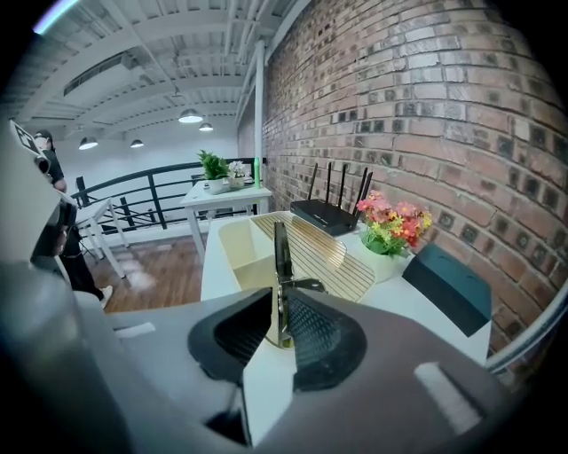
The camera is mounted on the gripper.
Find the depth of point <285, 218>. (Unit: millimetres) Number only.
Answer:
258
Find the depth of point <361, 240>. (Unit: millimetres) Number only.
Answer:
276
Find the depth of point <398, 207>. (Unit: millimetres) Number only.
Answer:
193
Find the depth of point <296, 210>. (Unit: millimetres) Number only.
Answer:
543
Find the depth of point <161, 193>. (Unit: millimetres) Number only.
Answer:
1785
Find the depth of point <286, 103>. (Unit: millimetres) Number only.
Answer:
912
